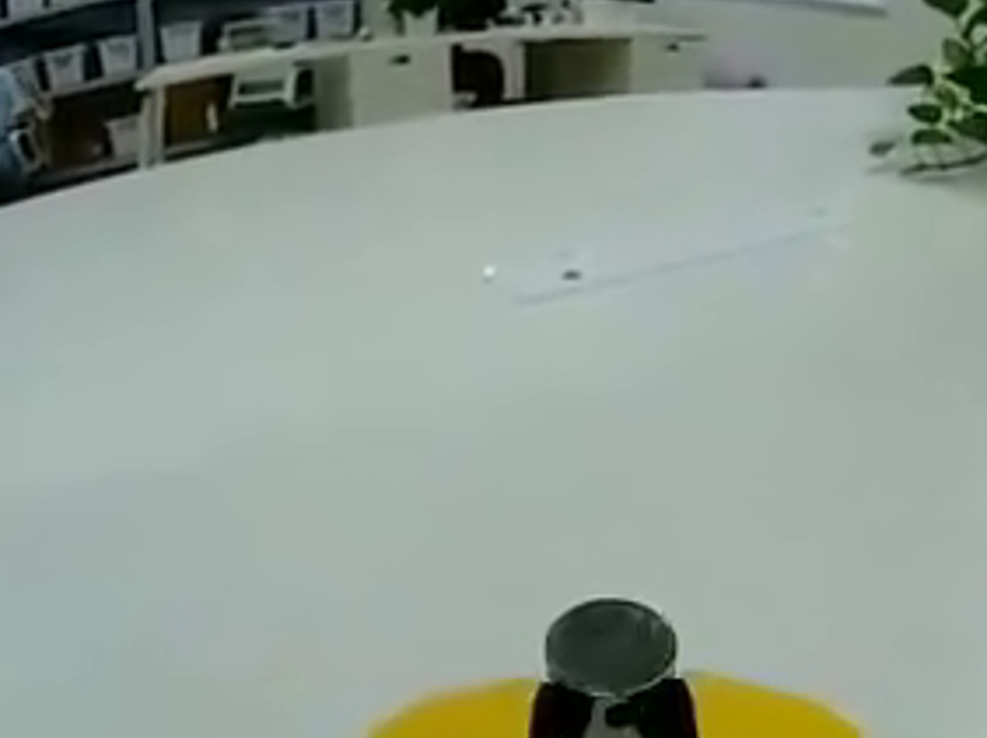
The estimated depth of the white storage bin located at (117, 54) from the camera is 3644 mm.
